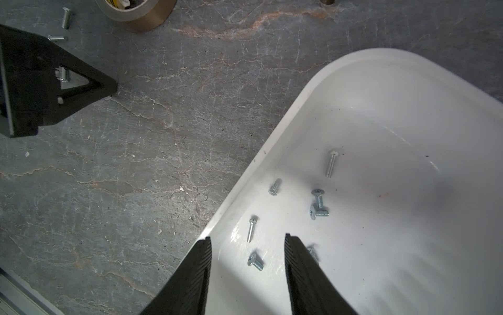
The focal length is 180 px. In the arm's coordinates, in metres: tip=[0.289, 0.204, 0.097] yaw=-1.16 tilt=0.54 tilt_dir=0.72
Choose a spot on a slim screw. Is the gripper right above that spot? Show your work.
Slim screw: pixel (252, 220)
Spot straight below the gripper: (263, 210)
Gap right in the picture ≈ -0.012 m
Gap up in the picture ≈ -0.009 m
Picture right, in the arm's axes = (cos(yaw), sin(yaw)) = (cos(-1.16), sin(-1.16)) = (0.399, -0.917)
Picture up, in the arm's axes = (-sin(yaw), cos(yaw)) = (0.917, 0.399)
Move = gap right × picture right + gap up × picture up = -0.012 × (0.399, -0.917) + (-0.009) × (0.917, 0.399) = (-0.013, 0.007) m
Target = tip + move = (0.289, 0.204) + (-0.013, 0.007) = (0.276, 0.211) m
Distance to move = √((-0.013)² + 0.007²) = 0.015 m
Lined up (within 0.02 m)? 0.015 < 0.02, so yes
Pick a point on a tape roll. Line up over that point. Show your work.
Tape roll: pixel (140, 19)
Spot straight below the gripper: (263, 210)
Gap right in the picture ≈ -0.136 m
Gap up in the picture ≈ 0.189 m
Picture right, in the arm's axes = (cos(yaw), sin(yaw)) = (cos(-1.16), sin(-1.16)) = (0.399, -0.917)
Picture up, in the arm's axes = (-sin(yaw), cos(yaw)) = (0.917, 0.399)
Move = gap right × picture right + gap up × picture up = -0.136 × (0.399, -0.917) + 0.189 × (0.917, 0.399) = (0.119, 0.200) m
Target = tip + move = (0.289, 0.204) + (0.119, 0.200) = (0.408, 0.404) m
Distance to move = √(0.119² + 0.200²) = 0.233 m
Lined up already (within 0.02 m)? 0.233 ≥ 0.02, so no
